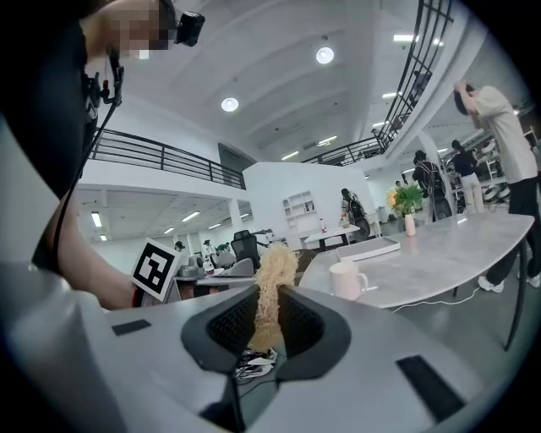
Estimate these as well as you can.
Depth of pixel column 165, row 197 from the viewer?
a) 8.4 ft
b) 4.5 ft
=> a
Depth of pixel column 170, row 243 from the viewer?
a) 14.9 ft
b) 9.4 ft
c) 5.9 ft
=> a
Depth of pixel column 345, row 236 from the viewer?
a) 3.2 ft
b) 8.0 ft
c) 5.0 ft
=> c
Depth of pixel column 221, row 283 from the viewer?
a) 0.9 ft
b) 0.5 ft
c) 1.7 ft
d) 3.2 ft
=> b
